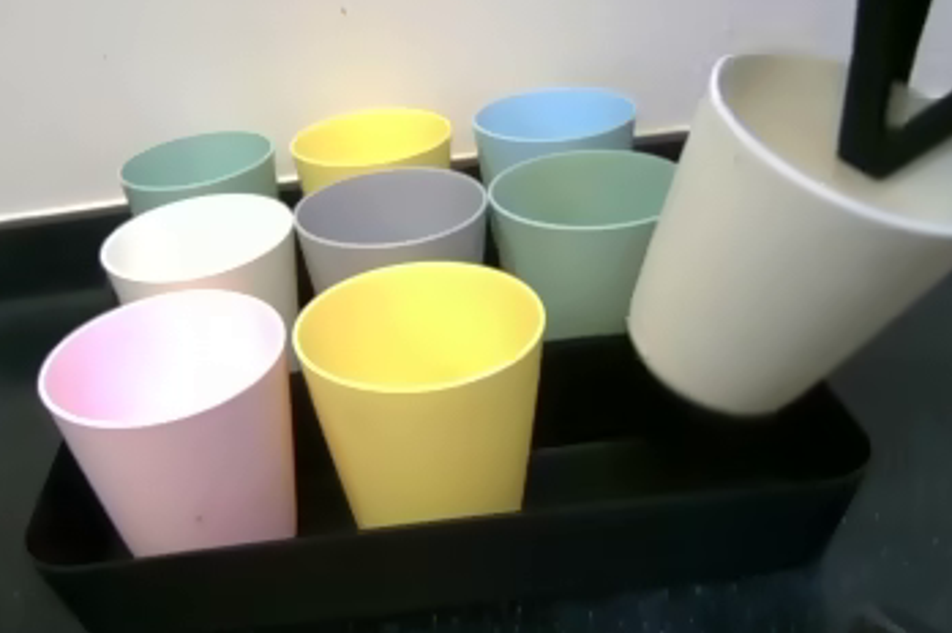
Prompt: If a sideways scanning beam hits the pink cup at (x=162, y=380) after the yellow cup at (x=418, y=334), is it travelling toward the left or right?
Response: left

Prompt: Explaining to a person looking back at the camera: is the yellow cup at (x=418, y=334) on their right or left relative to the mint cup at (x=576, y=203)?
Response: right

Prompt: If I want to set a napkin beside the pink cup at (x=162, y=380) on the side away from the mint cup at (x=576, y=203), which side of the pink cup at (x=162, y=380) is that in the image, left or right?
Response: left

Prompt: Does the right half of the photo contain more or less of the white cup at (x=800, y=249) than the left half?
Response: more

